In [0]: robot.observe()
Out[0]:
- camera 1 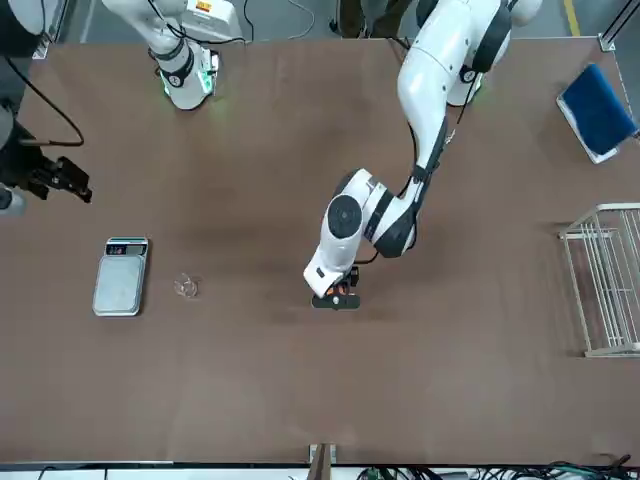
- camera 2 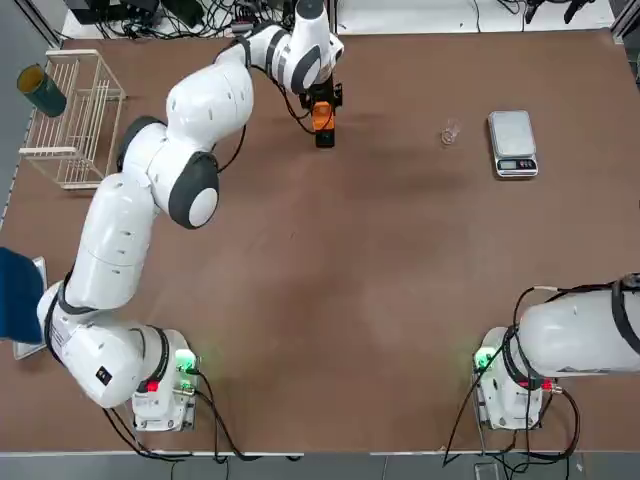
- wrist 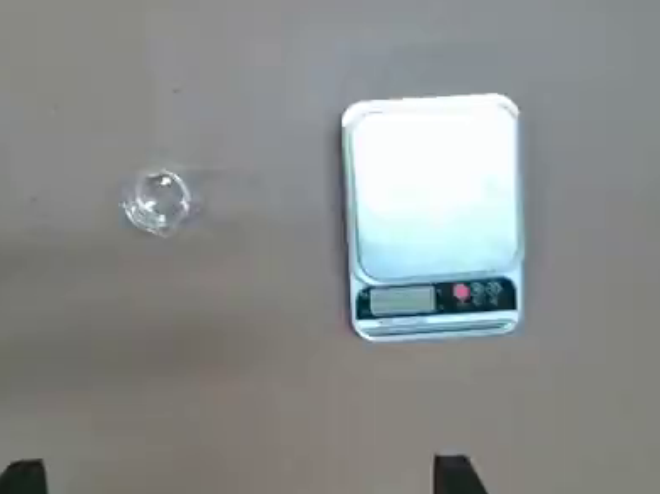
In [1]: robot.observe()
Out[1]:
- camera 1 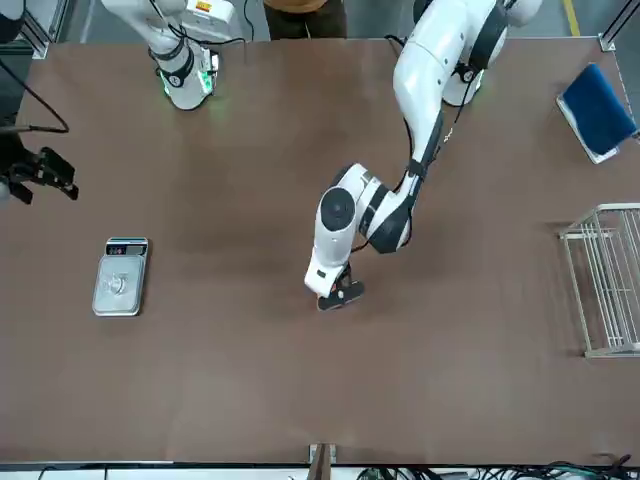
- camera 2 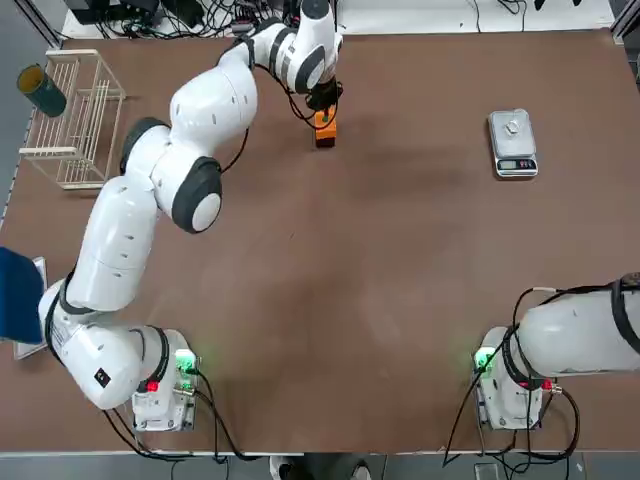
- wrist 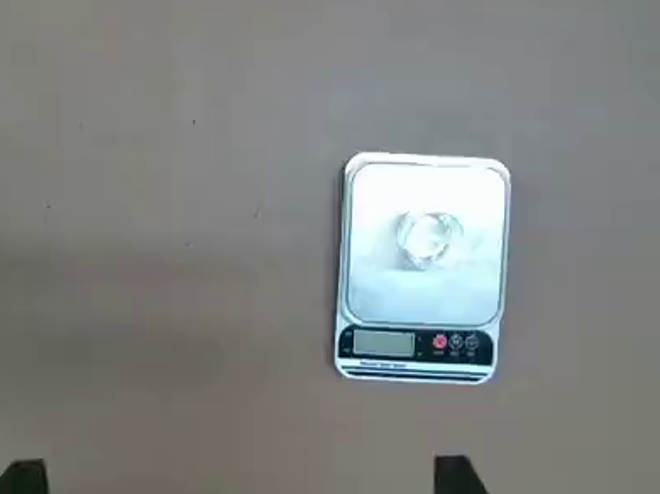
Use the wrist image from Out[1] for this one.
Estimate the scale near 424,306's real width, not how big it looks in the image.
about 14.7 cm
